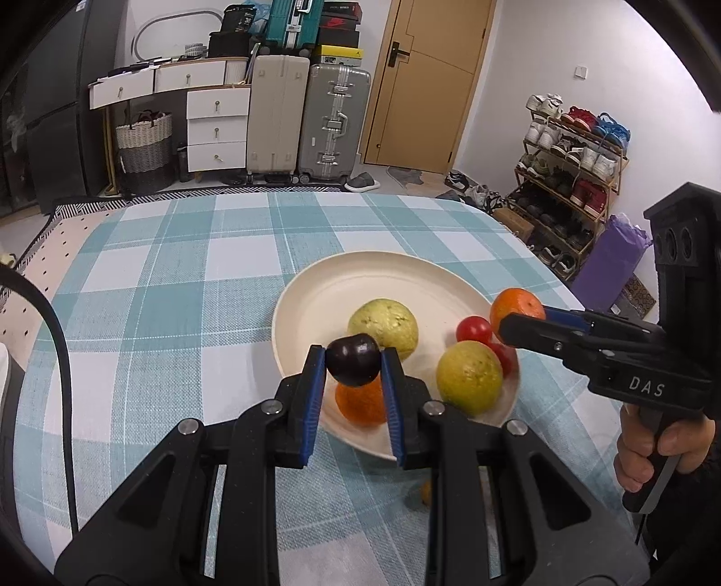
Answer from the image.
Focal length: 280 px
Please tell me whether point (251, 209) or point (334, 359) is farther from the camera.
Point (251, 209)

Please tell me whether point (379, 391) or point (447, 83) is farther from the camera.
Point (447, 83)

Please tell me whether point (506, 75) or point (162, 107) is farther from the camera.
Point (506, 75)

